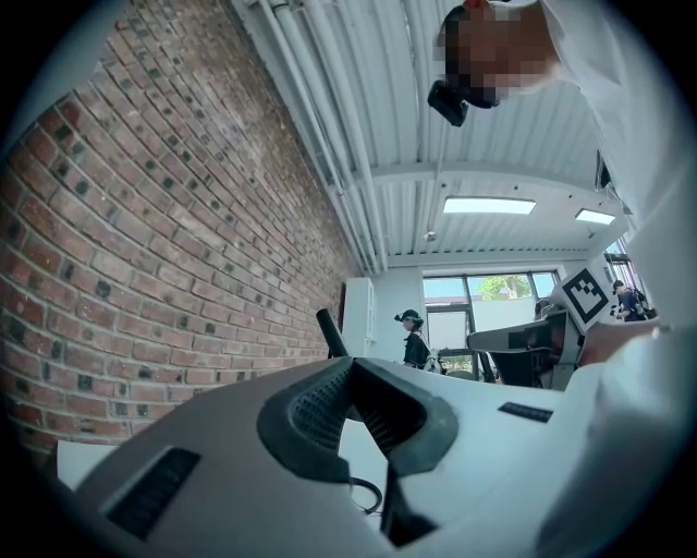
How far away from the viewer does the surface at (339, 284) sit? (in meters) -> ~1.786 m
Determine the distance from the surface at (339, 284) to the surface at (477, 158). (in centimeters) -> ~205.3 cm
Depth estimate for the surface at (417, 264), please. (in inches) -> ~117.5 in
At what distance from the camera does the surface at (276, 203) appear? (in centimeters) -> ~81.9 cm
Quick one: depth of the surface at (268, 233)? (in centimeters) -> ~77.3 cm
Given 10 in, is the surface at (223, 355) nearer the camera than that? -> no
